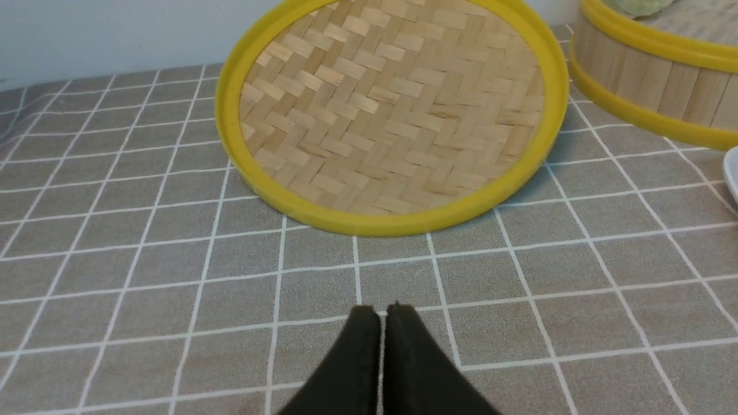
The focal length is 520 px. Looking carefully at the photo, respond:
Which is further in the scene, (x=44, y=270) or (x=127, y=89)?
(x=127, y=89)

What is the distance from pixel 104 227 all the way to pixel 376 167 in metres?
0.190

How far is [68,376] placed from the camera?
0.876ft

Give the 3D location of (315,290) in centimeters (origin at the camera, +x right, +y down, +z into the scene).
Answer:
(-3.2, 4.4, 30.2)

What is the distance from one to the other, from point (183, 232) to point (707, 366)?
30.7 cm

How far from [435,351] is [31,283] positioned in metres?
0.315

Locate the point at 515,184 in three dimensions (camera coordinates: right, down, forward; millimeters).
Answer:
(93, -19, 336)

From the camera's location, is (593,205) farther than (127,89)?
No

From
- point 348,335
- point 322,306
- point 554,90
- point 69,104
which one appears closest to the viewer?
point 348,335

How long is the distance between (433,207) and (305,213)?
83mm

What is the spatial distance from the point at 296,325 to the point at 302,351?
0.017m

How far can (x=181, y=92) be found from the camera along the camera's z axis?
1.644 ft

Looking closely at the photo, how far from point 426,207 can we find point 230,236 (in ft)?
0.425

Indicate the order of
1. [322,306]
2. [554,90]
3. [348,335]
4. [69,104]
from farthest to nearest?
1. [69,104]
2. [554,90]
3. [322,306]
4. [348,335]

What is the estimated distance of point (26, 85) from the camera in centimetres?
53.8

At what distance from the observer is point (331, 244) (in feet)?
1.082

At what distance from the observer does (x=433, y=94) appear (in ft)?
1.299

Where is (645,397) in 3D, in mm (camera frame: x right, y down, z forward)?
(125, 84, 240)

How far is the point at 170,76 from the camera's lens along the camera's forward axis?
0.528 meters

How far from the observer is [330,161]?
374 millimetres

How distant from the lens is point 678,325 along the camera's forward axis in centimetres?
26.8

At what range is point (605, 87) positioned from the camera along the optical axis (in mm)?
414

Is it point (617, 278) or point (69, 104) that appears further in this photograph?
point (69, 104)
